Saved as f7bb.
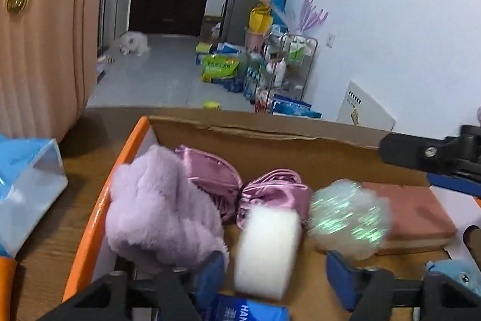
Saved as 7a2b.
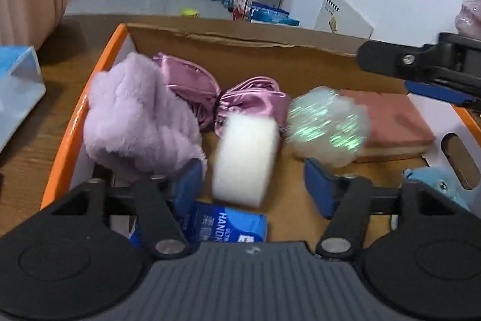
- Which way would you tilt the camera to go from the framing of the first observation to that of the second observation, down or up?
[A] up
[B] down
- [B] down
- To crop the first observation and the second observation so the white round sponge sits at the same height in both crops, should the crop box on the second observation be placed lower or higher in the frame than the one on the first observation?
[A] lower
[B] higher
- [B] higher
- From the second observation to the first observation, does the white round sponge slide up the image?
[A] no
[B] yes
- [A] no
